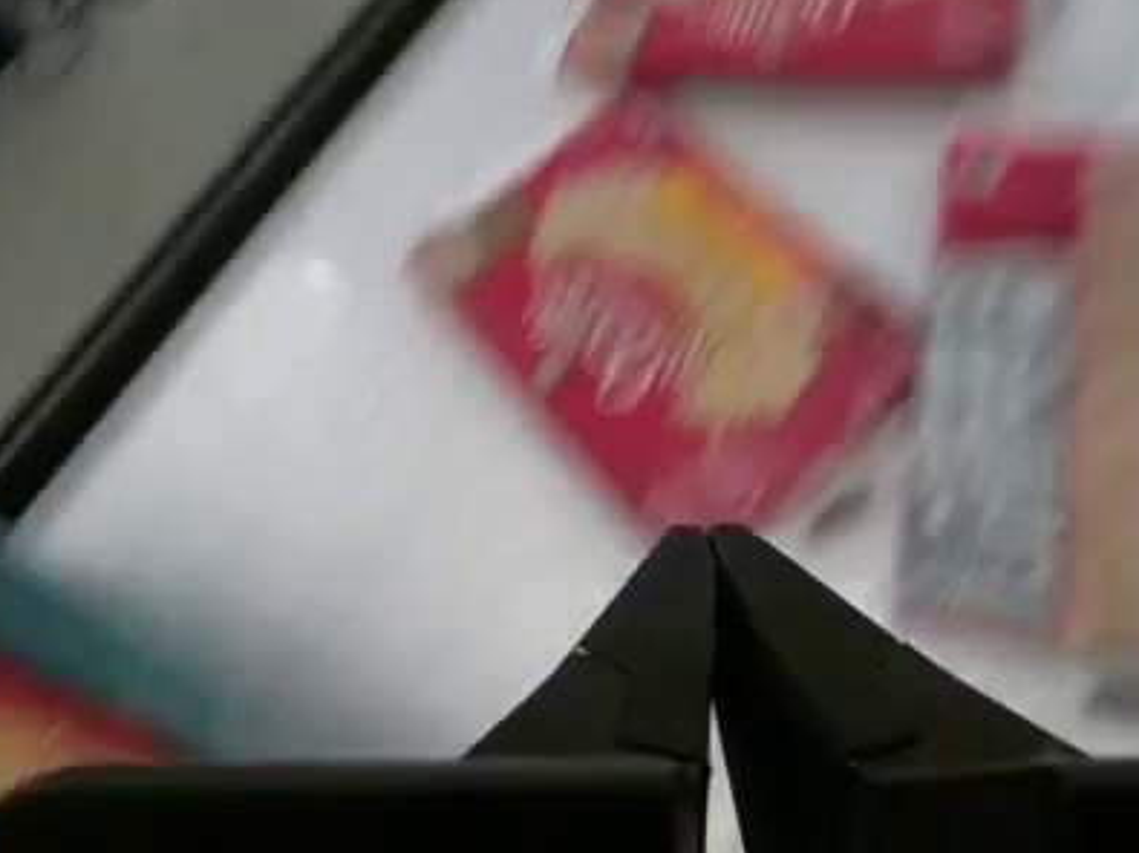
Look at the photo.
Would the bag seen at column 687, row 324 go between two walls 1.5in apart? no
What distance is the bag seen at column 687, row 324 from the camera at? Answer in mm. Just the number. 288
